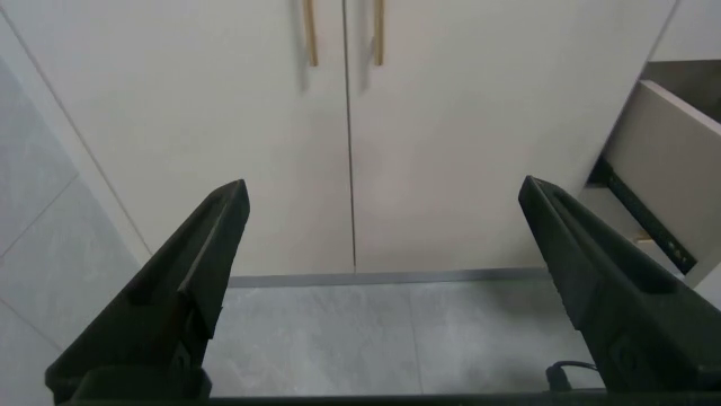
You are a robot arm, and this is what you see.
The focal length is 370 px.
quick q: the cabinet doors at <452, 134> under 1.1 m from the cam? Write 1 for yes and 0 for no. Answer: 1
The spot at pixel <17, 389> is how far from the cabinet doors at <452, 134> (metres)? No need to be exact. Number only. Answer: 0.71
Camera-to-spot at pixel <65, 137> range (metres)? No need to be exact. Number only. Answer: 0.56
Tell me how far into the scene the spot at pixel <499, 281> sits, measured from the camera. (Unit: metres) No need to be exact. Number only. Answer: 0.89
